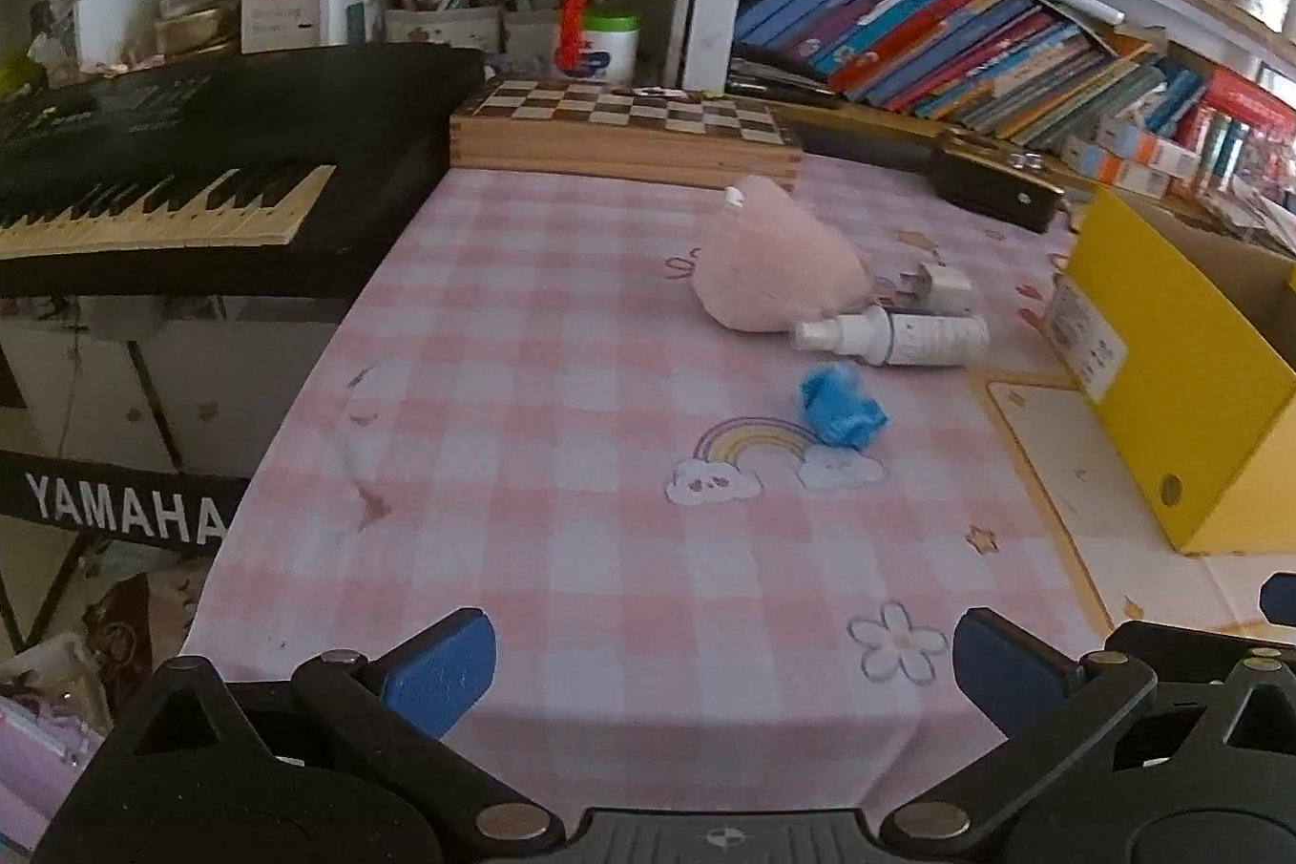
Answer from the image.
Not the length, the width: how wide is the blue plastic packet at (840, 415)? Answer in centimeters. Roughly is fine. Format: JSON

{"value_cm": 3}

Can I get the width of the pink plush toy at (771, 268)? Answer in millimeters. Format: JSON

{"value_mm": 83}

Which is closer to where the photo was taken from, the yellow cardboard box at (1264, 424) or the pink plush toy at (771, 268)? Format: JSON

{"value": "yellow cardboard box"}

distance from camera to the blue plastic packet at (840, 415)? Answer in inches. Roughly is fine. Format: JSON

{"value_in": 13}

